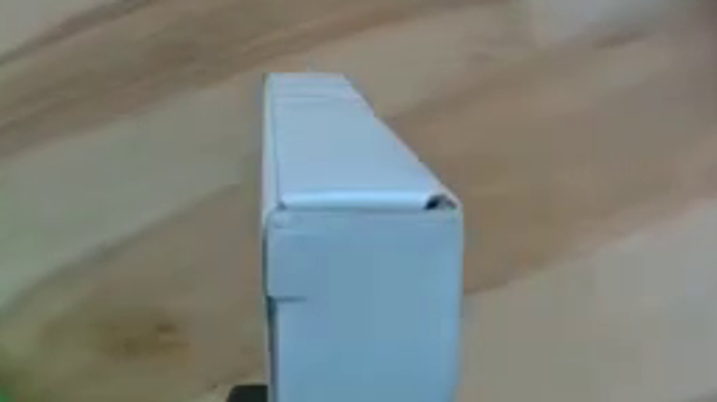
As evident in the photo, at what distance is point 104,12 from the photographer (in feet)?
0.583

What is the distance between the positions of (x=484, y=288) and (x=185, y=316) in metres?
0.066

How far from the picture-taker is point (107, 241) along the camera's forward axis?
0.190 m

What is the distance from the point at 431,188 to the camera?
2.72 inches

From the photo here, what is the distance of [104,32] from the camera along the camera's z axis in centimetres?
17.9

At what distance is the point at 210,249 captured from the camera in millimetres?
193

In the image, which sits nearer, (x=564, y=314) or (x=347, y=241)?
(x=347, y=241)

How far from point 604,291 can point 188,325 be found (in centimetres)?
9.1

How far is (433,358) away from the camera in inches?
2.73

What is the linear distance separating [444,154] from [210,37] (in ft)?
0.175

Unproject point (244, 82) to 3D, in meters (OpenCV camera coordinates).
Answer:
(-0.024, -0.024, 0.184)

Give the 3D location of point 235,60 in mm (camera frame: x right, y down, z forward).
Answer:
(-25, -28, 182)

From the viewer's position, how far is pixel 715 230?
0.202 metres

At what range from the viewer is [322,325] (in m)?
0.068

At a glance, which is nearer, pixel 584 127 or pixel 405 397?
pixel 405 397

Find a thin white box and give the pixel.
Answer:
[358,364]

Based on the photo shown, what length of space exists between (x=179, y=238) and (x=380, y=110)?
0.050m
